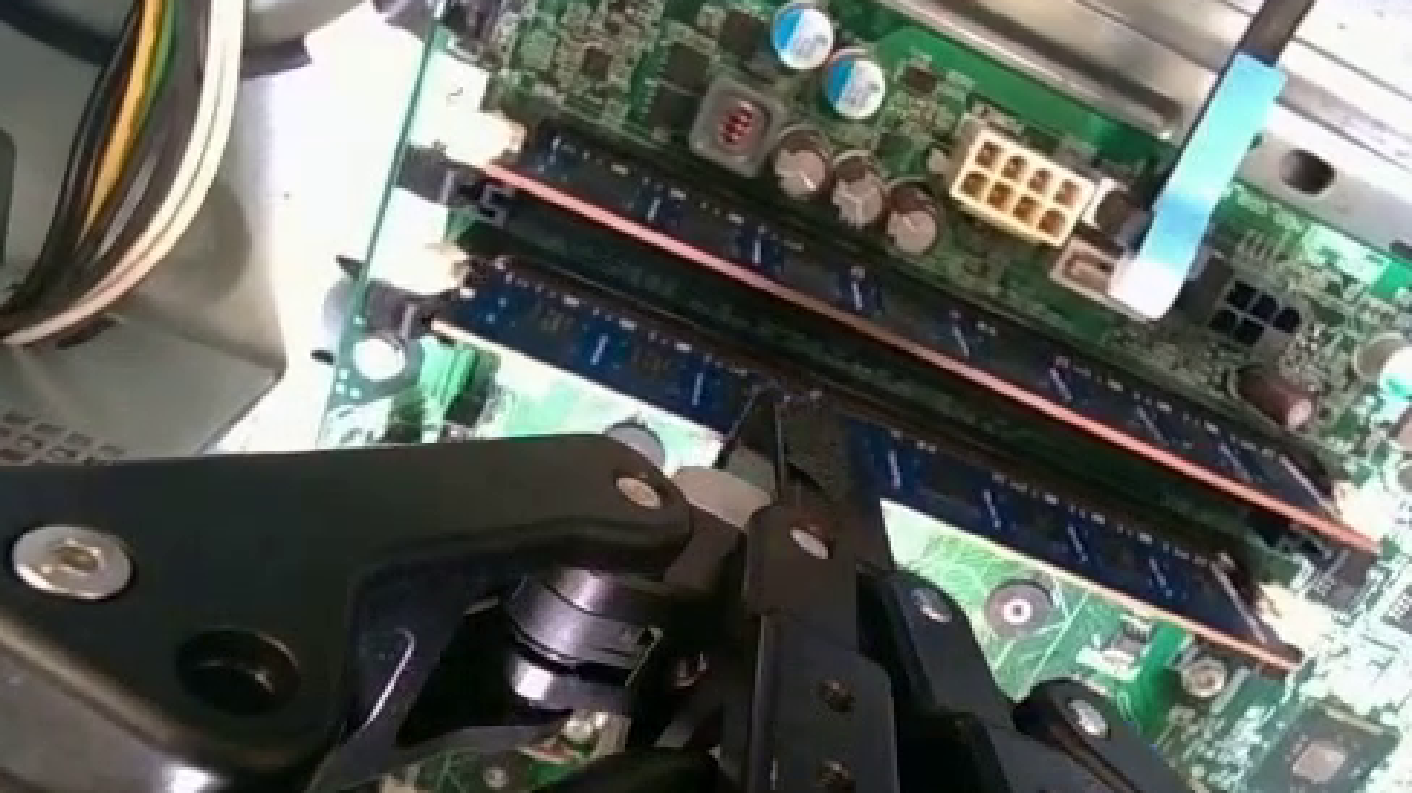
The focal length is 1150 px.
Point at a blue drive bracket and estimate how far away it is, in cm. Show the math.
Location: (1248, 91)
Edge pixels: (1132, 311), (1265, 64)
Apparent size = √((1265 − 1132)² + (311 − 64)²) = 281 px
Actual size ≈ 3.7 cm
Distance from the camera = focal length × actual size ÷ apparent size = 1150 × 3.7 ÷ 281 = 15.1 cm
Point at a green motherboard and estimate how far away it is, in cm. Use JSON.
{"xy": [606, 18], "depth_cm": 16.1}
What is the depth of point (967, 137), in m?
0.161
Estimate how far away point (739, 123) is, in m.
0.162
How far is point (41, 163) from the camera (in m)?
0.179
